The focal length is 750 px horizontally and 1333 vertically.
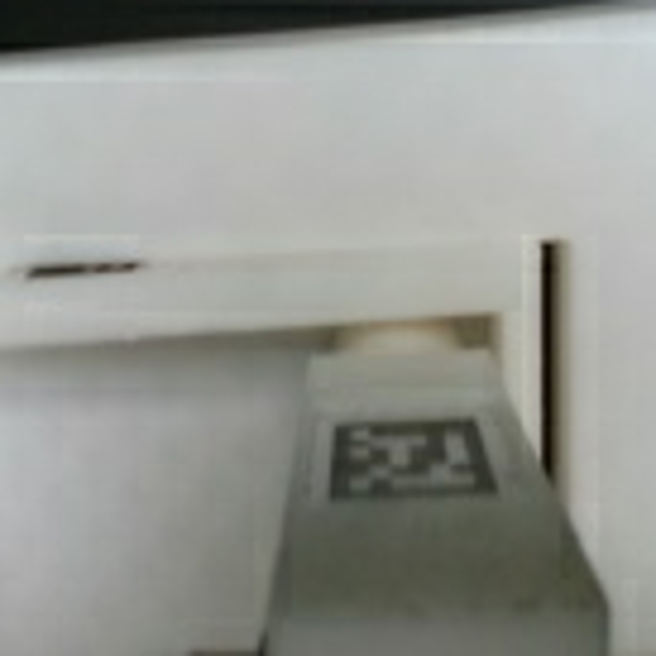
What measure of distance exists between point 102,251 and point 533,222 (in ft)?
0.253

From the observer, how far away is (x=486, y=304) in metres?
0.130

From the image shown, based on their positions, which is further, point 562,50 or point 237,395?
point 237,395

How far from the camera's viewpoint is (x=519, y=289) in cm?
12.8

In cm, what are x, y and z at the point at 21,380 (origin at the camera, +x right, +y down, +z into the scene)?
(-6.4, 0.6, 16.3)

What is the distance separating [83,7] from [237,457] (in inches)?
2.45

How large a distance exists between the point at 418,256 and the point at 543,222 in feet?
0.070

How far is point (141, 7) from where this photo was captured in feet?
0.527

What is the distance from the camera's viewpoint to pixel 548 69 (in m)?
0.122

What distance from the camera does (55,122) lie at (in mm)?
138

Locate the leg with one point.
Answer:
[418,567]

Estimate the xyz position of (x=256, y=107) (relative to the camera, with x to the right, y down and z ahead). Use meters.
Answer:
(-0.012, -0.022, 0.132)

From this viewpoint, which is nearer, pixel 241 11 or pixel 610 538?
pixel 610 538

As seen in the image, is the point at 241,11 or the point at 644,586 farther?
the point at 241,11

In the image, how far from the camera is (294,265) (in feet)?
0.441

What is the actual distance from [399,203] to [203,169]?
35 millimetres

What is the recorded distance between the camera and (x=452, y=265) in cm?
13.0

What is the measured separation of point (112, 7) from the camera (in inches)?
6.36
